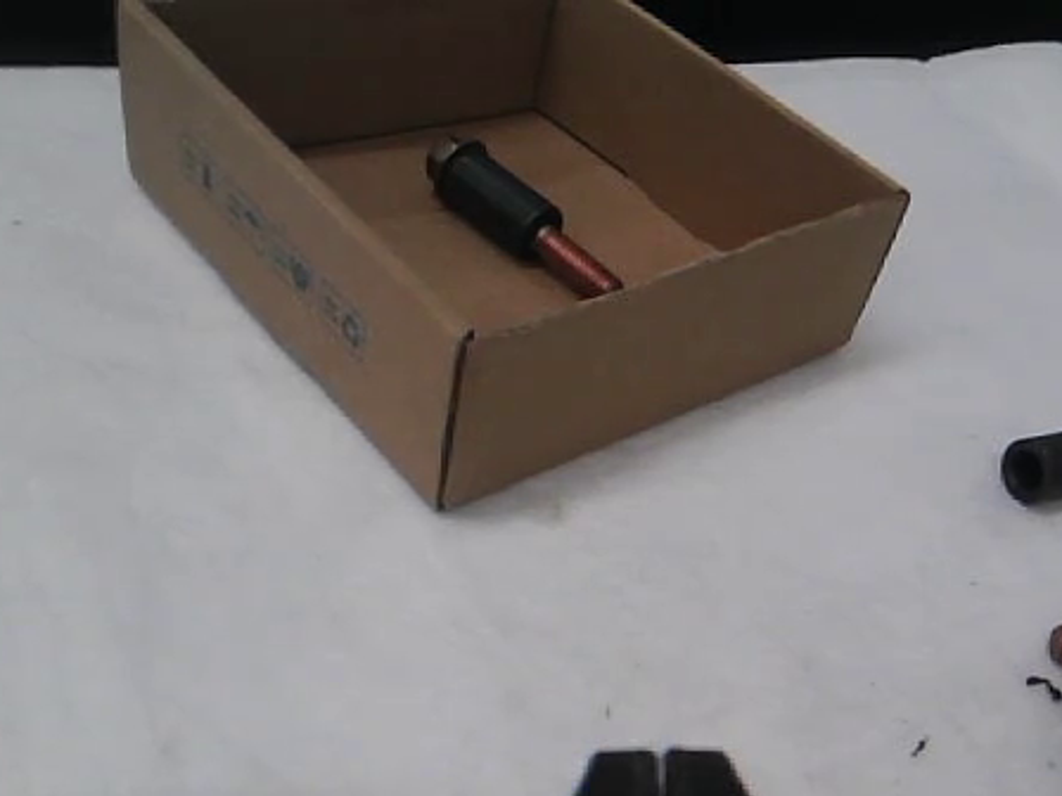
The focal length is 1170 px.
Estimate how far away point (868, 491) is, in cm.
30.3
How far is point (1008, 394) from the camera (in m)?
0.351
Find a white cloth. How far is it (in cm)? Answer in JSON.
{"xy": [224, 700], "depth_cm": 21.6}
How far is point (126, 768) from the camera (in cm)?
20.2
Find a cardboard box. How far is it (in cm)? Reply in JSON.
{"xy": [548, 76], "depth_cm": 39.4}
